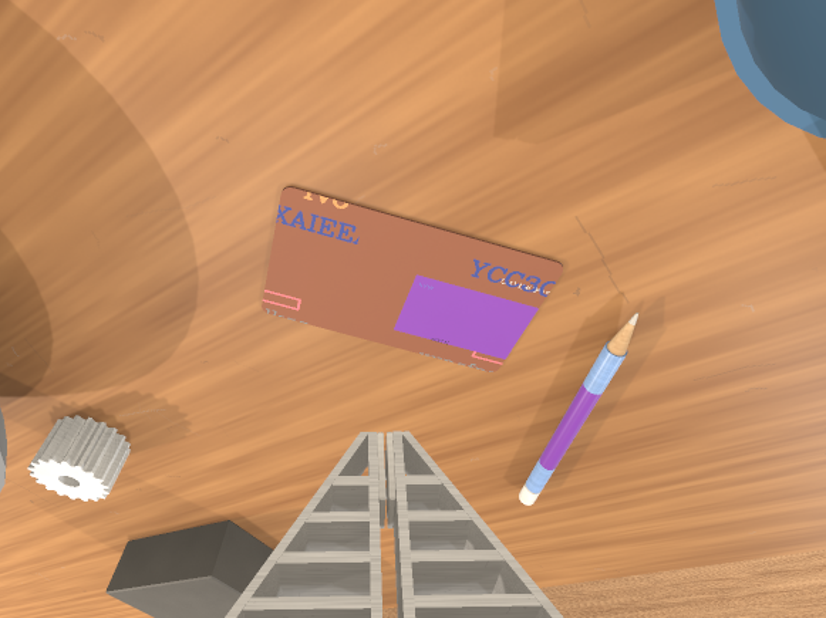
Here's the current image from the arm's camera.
Operator: Within 3 cm, is the end effector aimed at the card?
A) Yes
B) No
Robot: A
Operator: The pen, left or right of the fingertips, and how much?
A) left: 7 cm
B) right: 7 cm
Robot: B
Operator: Teleop check — nudging the hand 3 cm forward, would it still be short of the card?
A) No
B) Yes
Robot: B
Operator: Approach-axis distance from fingertips to the surface at [730, 156], please.
A) 5 cm
B) 8 cm
C) 13 cm
D) 3 cm
Robot: A
Operator: Left or right: which way must the jaws travel to line up with the box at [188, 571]?
A) right
B) left
Robot: B
